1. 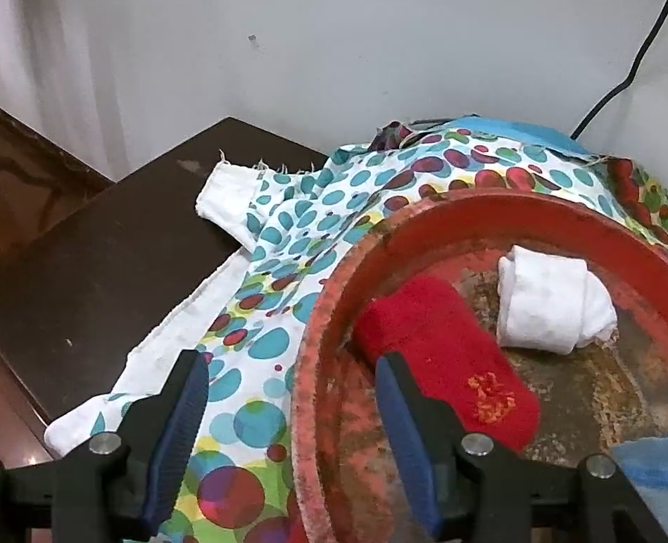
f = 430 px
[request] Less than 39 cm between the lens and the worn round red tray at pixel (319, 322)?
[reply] Yep.
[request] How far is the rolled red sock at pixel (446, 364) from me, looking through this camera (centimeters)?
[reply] 18.1 cm.
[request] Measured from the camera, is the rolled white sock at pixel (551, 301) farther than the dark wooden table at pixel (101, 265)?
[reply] Nope.
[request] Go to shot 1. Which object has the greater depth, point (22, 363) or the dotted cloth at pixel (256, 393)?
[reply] Point (22, 363).
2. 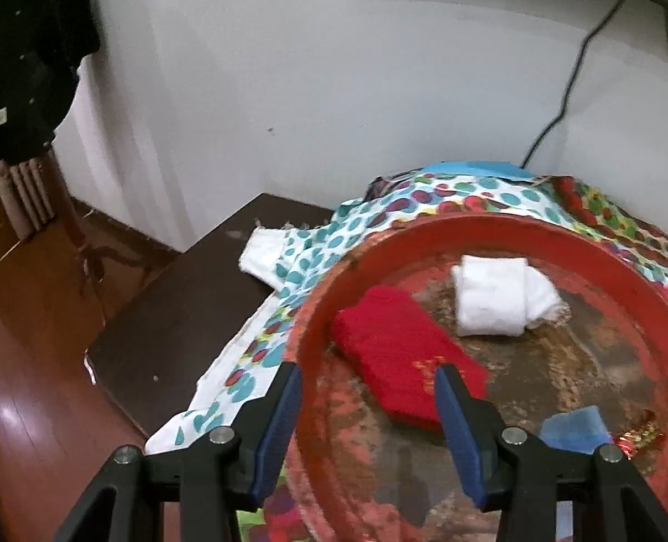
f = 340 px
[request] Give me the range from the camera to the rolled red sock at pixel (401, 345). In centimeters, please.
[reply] 17.9 cm.
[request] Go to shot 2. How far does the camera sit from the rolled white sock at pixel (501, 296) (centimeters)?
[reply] 21.4 cm.
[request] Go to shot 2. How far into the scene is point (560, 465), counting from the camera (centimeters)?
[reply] 5.9 cm.
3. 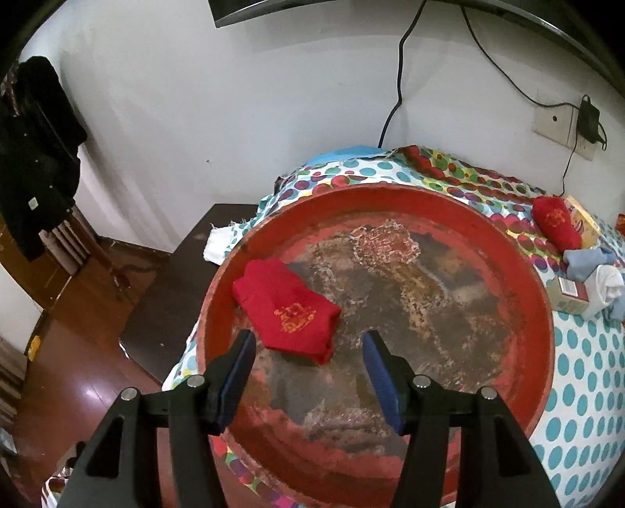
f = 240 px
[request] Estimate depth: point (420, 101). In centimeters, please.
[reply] 29.4 cm.
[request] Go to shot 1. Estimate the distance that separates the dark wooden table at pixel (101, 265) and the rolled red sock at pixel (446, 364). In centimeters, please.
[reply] 39.1 cm.
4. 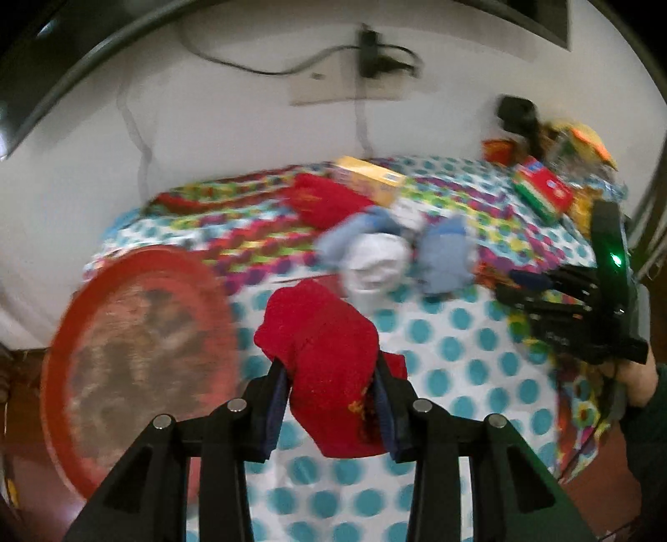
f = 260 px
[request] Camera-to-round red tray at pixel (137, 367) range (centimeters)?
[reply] 21.4 cm.
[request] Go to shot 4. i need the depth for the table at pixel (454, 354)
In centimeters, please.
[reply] 20.4 cm.
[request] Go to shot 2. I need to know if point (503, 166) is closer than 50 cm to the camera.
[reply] Yep.
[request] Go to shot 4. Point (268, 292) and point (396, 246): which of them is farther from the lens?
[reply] Point (268, 292).
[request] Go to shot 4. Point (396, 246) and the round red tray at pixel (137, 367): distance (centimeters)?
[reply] 28.9 cm.
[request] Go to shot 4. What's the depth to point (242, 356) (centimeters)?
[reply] 22.0 cm.
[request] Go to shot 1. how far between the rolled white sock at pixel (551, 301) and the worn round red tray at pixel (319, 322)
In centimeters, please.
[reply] 13.7 cm.
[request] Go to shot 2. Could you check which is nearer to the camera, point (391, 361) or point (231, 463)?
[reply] Point (231, 463).
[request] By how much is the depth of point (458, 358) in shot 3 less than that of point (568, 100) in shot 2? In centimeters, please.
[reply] 14.4 cm.
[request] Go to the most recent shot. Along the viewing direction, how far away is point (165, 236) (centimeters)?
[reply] 32.0 cm.
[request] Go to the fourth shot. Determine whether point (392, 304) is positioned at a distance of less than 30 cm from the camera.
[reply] Yep.
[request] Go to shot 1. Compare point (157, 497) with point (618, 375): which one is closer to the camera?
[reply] Point (157, 497).
